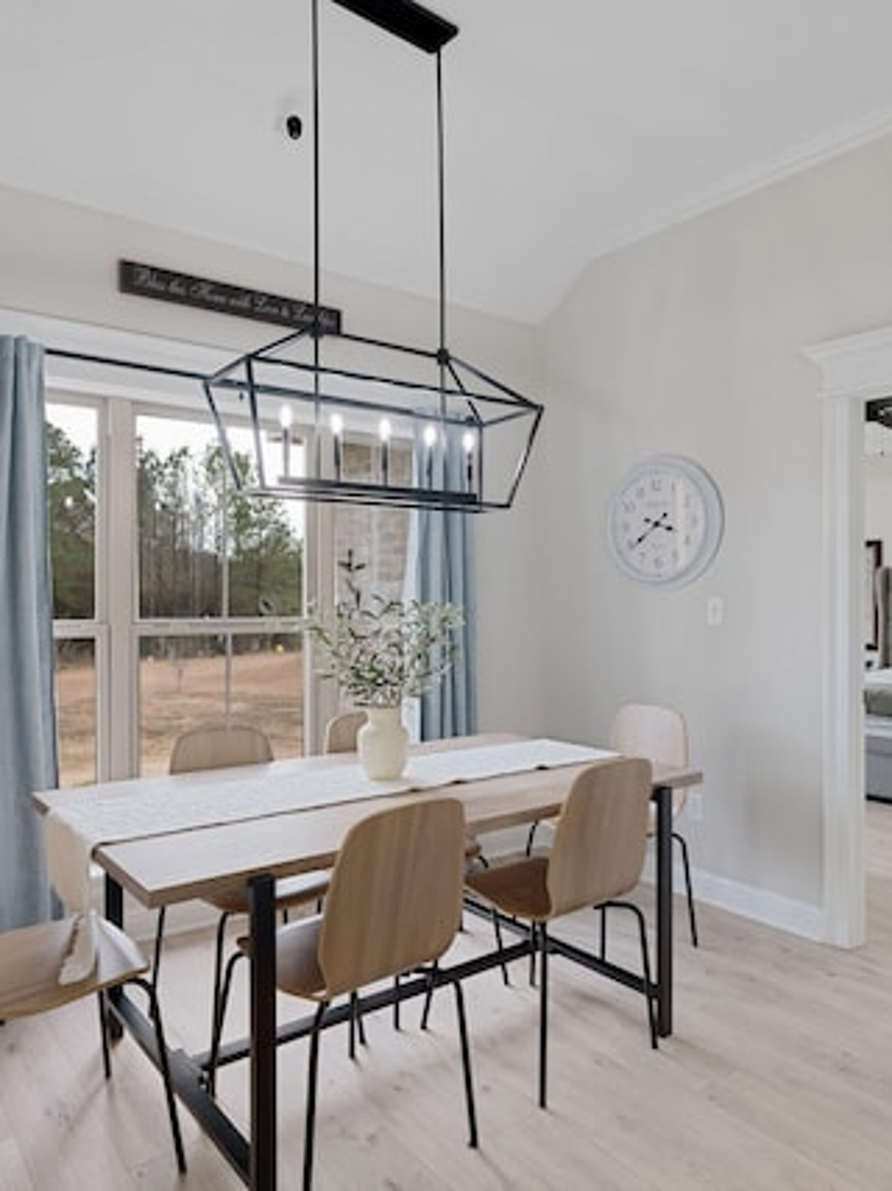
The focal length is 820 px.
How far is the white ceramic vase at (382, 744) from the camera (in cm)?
248.8
